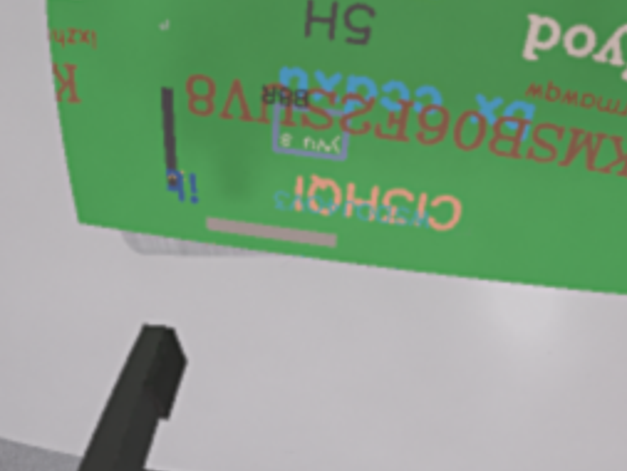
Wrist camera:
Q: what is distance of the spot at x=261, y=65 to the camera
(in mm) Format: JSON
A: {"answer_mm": 132}
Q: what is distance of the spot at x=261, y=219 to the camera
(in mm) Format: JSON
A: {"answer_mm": 160}
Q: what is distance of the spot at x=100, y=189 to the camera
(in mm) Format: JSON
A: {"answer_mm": 162}
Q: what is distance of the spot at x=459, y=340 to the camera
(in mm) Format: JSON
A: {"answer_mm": 216}
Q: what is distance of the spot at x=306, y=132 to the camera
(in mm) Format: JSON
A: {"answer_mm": 141}
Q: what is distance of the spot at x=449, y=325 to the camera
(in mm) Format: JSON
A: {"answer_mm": 211}
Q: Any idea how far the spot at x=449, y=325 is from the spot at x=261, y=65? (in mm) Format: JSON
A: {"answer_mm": 126}
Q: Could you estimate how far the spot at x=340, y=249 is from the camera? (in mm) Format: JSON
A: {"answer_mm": 162}
